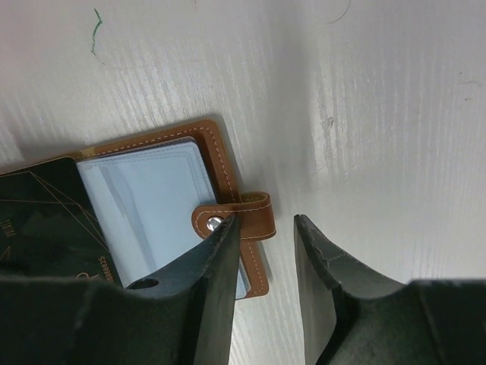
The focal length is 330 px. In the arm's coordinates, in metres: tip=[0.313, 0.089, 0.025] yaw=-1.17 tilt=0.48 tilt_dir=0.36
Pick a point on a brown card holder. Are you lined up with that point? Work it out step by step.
Brown card holder: pixel (250, 204)
Going straight down, the gripper lands at: (265, 217)
Error right in the picture ≈ -0.007 m
Error up in the picture ≈ 0.006 m
Picture right, in the arm's axes = (cos(yaw), sin(yaw)) = (cos(-1.17), sin(-1.17)) = (0.390, -0.921)
Picture up, in the arm's axes = (-sin(yaw), cos(yaw)) = (0.921, 0.390)
Move = error right × picture right + error up × picture up = -0.007 × (0.390, -0.921) + 0.006 × (0.921, 0.390) = (0.003, 0.009) m
Goal = tip + move = (0.313, 0.089) + (0.003, 0.009) = (0.316, 0.098) m
Distance to move = √(0.003² + 0.009²) = 0.009 m
Lined up (within 0.02 m)? 0.009 < 0.02, so yes
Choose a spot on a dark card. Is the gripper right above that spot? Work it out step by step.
Dark card: pixel (23, 226)
Going straight down, the gripper lands at: (265, 217)
Error right in the picture ≈ -0.112 m
Error up in the picture ≈ -0.003 m
Picture right, in the arm's axes = (cos(yaw), sin(yaw)) = (cos(-1.17), sin(-1.17)) = (0.390, -0.921)
Picture up, in the arm's axes = (-sin(yaw), cos(yaw)) = (0.921, 0.390)
Move = error right × picture right + error up × picture up = -0.112 × (0.390, -0.921) + (-0.003) × (0.921, 0.390) = (-0.046, 0.102) m
Goal = tip + move = (0.313, 0.089) + (-0.046, 0.102) = (0.267, 0.191) m
Distance to move = √((-0.046)² + 0.102²) = 0.112 m
Lined up (within 0.02 m)? 0.112 ≥ 0.02, so no
